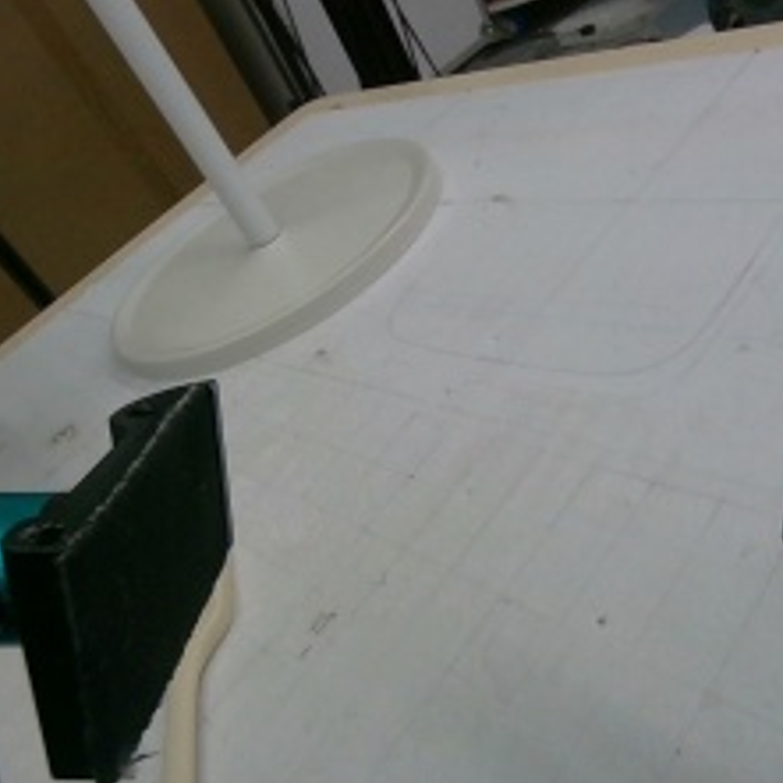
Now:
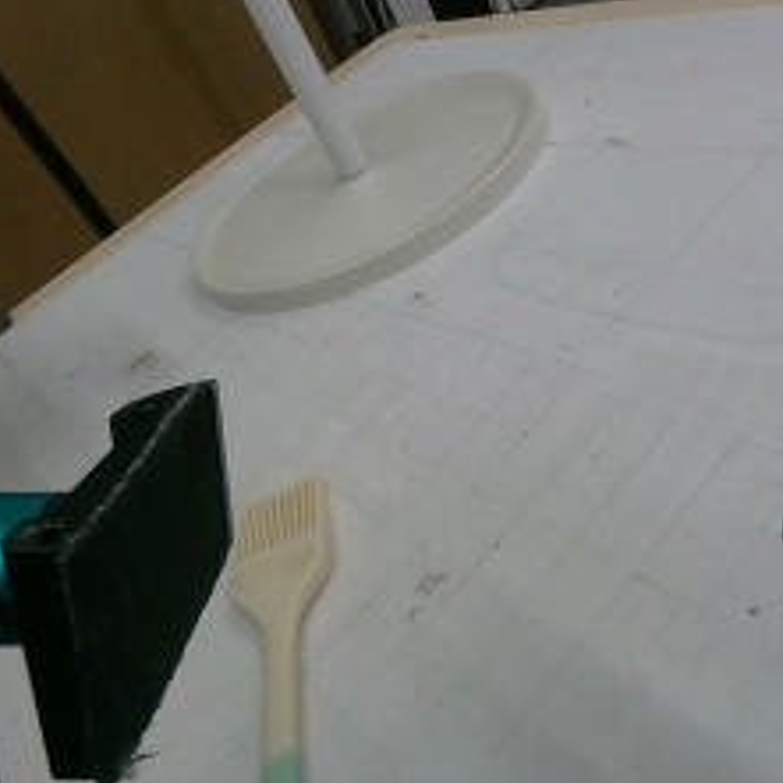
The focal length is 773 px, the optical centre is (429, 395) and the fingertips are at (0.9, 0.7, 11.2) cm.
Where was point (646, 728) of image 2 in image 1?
[506, 736]
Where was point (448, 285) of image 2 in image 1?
[347, 341]
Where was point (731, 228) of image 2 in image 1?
[596, 272]
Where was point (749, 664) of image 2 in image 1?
[597, 668]
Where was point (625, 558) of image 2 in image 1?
[494, 582]
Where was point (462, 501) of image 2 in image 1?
[353, 542]
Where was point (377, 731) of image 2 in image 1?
[269, 766]
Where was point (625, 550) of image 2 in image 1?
[494, 575]
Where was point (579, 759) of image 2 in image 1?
[447, 772]
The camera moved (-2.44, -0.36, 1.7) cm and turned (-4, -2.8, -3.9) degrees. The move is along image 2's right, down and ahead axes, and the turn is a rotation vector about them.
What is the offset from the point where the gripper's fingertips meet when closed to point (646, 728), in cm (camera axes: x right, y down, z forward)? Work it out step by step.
Same point in image 1: (506, 736)
Lens distortion: small
Corrected for the turn = (506, 736) rotated by (4, 2.8, 3.9) degrees = (521, 681)
Shift in x = 521 - 646 = -125 px
Pixels from centre = 521 - 429 = 92 px
Depth = (focal length · move right - pixels from centre · move ahead) / shift = (773 · (-2.44) - 92 · 1.7) / (-125) = (-1886.12 - 156.4) / (-125) = -2042.52 / (-125) = 16.3 cm
Right of the camera = (x - centre x) · depth / focal length = (646 - 429) · 16.3 / 773 = 4.6 cm
Down from the camera = (y - centre y) · depth / focal length = (728 - 395) · 16.3 / 773 = 7.0 cm
Offset = (right, down, depth) - fingertips = (4.6, 7.0, 16.3) - (0.9, 0.7, 11.2) = (3.7, 6.3, 5.1) cm
Between the fingers? no
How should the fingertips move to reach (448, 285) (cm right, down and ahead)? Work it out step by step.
Same point in image 1: (347, 341)
Lens distortion: small
Corrected for the turn = (347, 341) rotated by (4, 2.8, 3.9) degrees = (390, 283)
Shift in x = 390 - 448 = -58 px
Pixels from centre = 390 - 429 = -39 px
Depth = (focal length · move right - pixels from centre · move ahead) / shift = (773 · (-2.44) - (-39) · 1.7) / (-58) = (-1886.12 - (-66.3)) / (-58) = -1819.82 / (-58) = 31.4 cm
Right of the camera = (x - centre x) · depth / focal length = (448 - 429) · 31.4 / 773 = 0.8 cm
Down from the camera = (y - centre y) · depth / focal length = (285 - 395) · 31.4 / 773 = -4.5 cm
Offset = (right, down, depth) - fingertips = (0.8, -4.5, 31.4) - (0.9, 0.7, 11.2) = (-0.1, -5.2, 20.2) cm
Between the fingers? no
